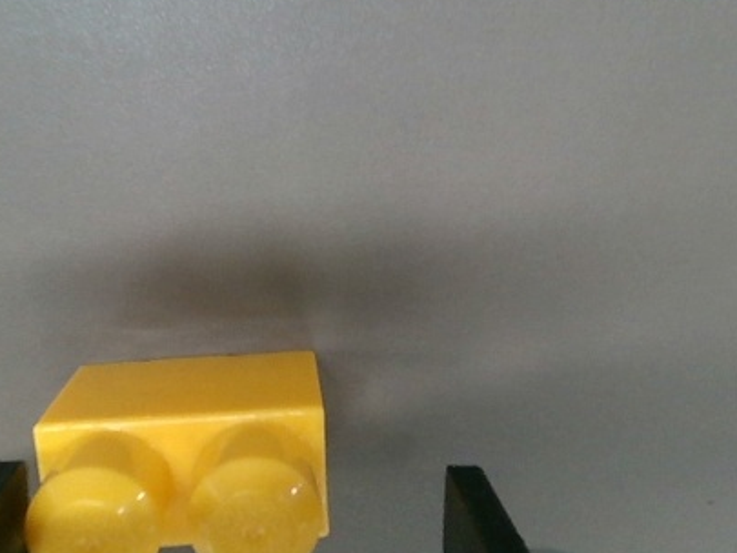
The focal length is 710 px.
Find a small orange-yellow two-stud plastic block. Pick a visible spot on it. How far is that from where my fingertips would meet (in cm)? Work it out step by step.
Where the fingertips would meet: pixel (239, 480), depth: about 16.4 cm
Small orange-yellow two-stud plastic block: pixel (199, 452), depth: about 15.3 cm
Ahead = object depth - fingertip depth = 15.3 - 16.4 = -1.1 cm
Right of the fingertips: about -0.8 cm
Down from the fingertips: about -1.0 cm
Straight-line distance = sqrt(ahead^2 + right^2 + down^2) = sqrt((-1.1)^2 + (-0.8)^2 + (-1.0)^2) = 1.7 cm
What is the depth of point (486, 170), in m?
0.18
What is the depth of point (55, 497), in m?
0.14
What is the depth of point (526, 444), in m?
0.19
